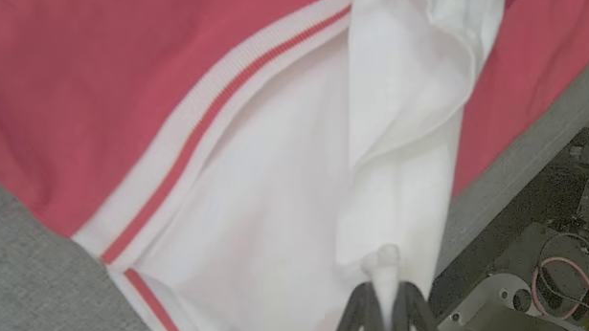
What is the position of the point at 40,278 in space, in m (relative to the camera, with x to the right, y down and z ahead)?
(-0.084, 0.039, 0.169)

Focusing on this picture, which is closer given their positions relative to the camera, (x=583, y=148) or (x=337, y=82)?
(x=337, y=82)

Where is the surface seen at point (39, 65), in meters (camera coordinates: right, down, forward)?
(-0.075, -0.029, 0.163)

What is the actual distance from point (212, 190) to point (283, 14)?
0.06 metres

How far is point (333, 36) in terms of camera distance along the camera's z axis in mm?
169

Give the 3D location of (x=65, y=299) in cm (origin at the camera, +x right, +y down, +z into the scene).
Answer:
(-7.8, 4.7, 17.1)

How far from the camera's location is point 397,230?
4.34 inches

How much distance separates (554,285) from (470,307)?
0.412 ft

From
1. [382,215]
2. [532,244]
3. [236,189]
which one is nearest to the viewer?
[382,215]

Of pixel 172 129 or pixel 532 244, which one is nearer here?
pixel 172 129

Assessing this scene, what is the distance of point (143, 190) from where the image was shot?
0.17m

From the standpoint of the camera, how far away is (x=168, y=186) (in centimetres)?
16.5

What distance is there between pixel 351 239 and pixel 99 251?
9.5 centimetres

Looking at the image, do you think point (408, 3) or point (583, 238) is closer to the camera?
point (408, 3)

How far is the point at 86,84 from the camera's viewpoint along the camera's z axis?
0.17 meters

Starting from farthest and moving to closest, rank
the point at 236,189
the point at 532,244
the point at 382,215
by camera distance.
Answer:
the point at 532,244 > the point at 236,189 > the point at 382,215

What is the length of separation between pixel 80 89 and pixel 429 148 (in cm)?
11.2

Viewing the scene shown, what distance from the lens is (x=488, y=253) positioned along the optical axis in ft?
1.56

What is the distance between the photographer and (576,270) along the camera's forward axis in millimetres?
502

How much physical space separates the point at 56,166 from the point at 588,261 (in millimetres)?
564

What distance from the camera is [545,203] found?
49.8cm

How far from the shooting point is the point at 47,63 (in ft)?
0.54
